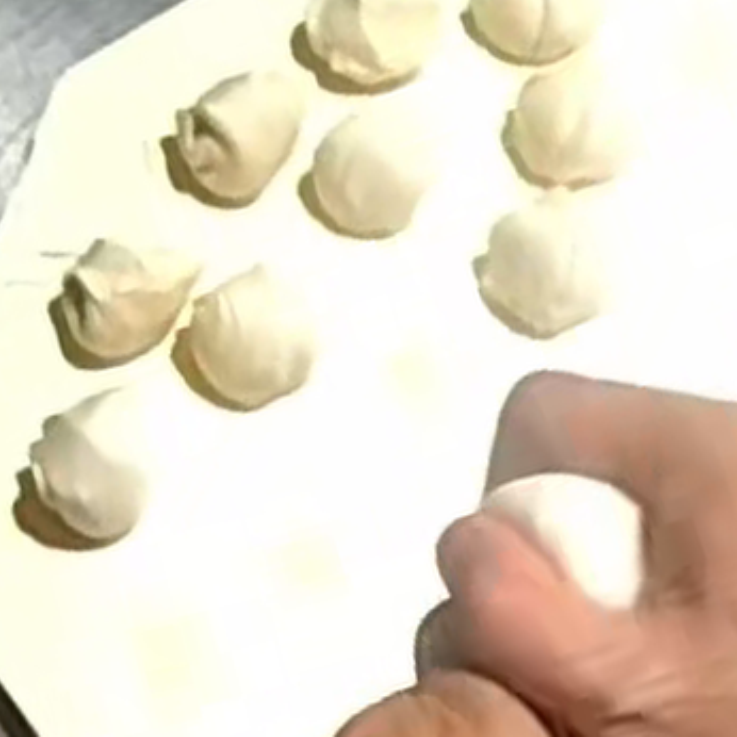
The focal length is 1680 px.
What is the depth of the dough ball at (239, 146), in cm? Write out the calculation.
Edges: (239, 74), (238, 206)
Real size ≈ 4.9 cm
Size in pixels = √((239 − 238)² + (206 − 74)²) = 132 px
Distance = focal length × real size ÷ size in pixels = 1680 × 4.9 ÷ 132 = 62.4 cm
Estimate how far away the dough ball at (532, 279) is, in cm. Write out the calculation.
Edges: (542, 202), (542, 339)
Real size ≈ 4.9 cm
Size in pixels = 339 − 202 = 137 px
Distance = focal length × real size ÷ size in pixels = 1680 × 4.9 ÷ 137 = 60.1 cm
